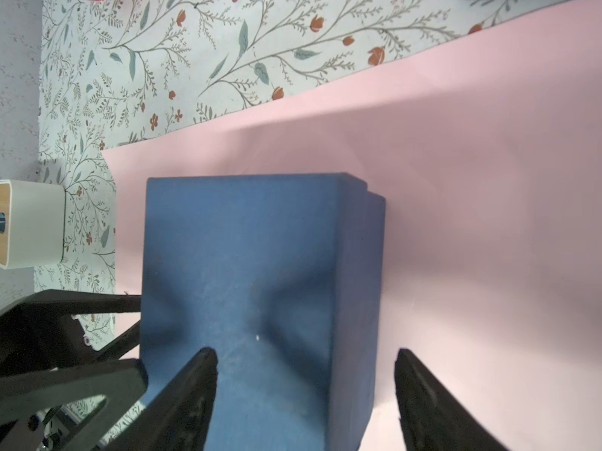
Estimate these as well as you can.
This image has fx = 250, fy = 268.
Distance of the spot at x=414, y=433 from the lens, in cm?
8.0 cm
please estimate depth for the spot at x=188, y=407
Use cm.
7.5 cm
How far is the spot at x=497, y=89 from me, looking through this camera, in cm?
12.6 cm
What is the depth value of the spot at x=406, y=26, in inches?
5.9 in
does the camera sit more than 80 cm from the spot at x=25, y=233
No
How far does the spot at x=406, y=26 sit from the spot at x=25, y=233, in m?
0.540 m
